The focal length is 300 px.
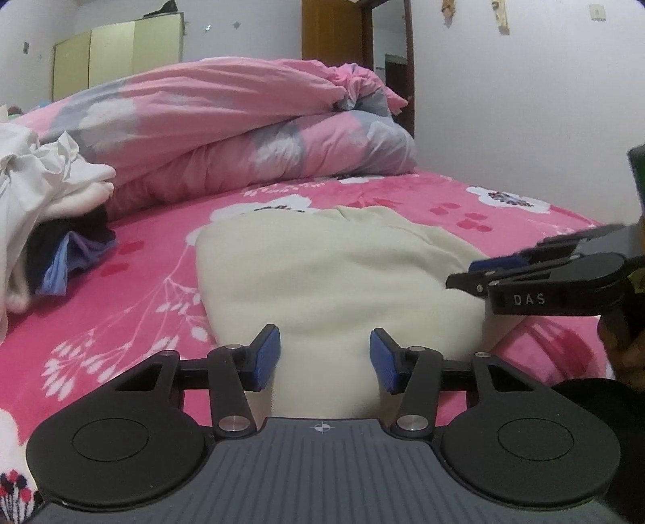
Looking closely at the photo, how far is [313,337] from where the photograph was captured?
0.490 feet

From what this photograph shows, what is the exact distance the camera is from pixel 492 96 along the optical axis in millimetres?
1287

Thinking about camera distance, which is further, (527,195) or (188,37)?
(188,37)

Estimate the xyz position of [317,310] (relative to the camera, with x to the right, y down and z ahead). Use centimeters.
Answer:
(-0.3, 2.4, 16.1)

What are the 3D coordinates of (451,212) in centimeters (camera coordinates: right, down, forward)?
(24.6, -10.0, 53.5)

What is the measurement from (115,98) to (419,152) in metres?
2.028

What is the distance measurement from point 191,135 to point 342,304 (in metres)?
0.562

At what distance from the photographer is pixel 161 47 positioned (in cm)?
148.5

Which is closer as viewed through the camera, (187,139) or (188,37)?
(187,139)

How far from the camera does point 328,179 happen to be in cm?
79.6

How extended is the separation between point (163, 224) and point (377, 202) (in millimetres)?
420

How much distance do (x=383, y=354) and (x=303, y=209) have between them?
0.457 metres

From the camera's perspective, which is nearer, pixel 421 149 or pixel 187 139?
pixel 187 139

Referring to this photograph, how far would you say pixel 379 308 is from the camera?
164 millimetres

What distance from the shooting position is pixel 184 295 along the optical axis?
27.9 cm

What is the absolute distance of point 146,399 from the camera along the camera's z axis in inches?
2.43

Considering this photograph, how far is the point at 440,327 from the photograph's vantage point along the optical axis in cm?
15.5
